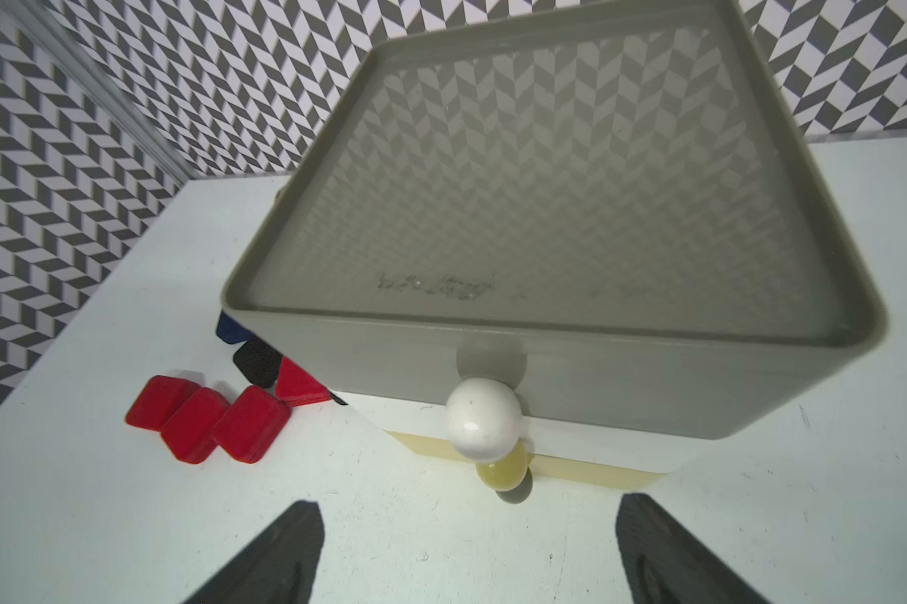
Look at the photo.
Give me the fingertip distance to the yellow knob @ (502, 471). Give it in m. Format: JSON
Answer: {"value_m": 0.090}
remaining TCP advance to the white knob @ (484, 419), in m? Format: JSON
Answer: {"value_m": 0.027}
